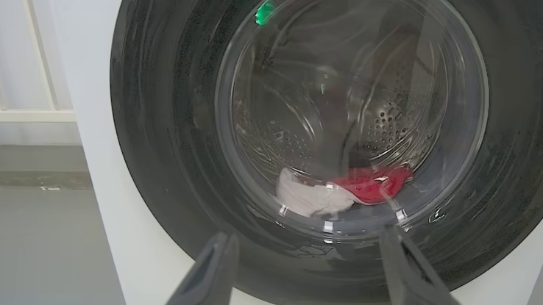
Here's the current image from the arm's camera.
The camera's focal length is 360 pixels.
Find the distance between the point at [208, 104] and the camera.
Roughly 15 inches.
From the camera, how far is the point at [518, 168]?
Roughly 14 inches.
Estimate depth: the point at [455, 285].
Roughly 16 inches.
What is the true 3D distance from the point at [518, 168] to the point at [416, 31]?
Roughly 7 inches.
